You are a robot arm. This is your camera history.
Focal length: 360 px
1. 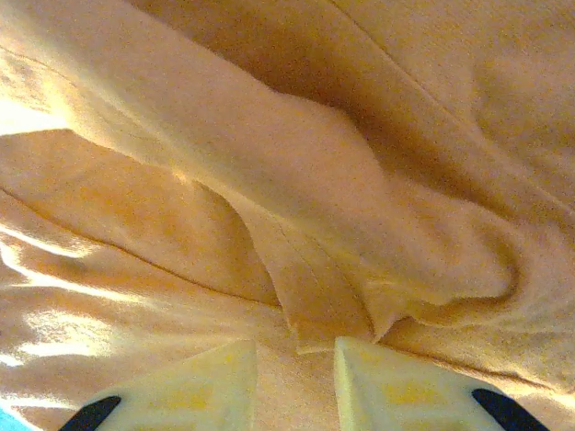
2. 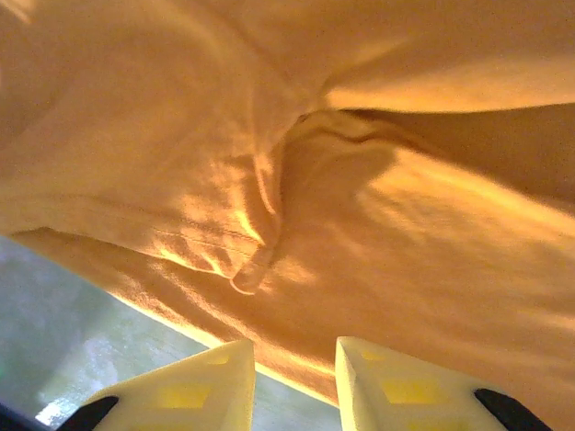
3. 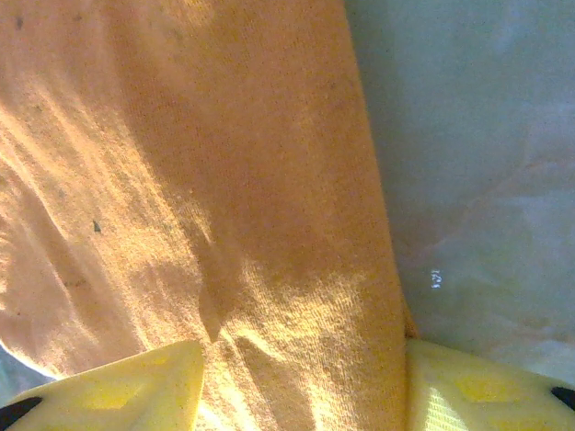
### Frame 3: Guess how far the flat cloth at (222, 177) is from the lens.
0.083 meters

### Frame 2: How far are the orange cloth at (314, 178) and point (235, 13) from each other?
0.072 meters

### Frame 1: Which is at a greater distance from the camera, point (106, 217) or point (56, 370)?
point (56, 370)

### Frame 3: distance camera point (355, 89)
0.067 meters

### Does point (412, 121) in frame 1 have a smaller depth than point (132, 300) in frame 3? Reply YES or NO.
YES

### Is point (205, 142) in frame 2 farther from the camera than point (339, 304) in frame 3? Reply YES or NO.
YES

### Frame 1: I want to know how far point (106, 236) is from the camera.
0.115 meters

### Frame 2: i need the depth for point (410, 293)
0.146 meters

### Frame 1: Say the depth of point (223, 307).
0.109 meters

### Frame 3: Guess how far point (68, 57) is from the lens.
0.094 meters

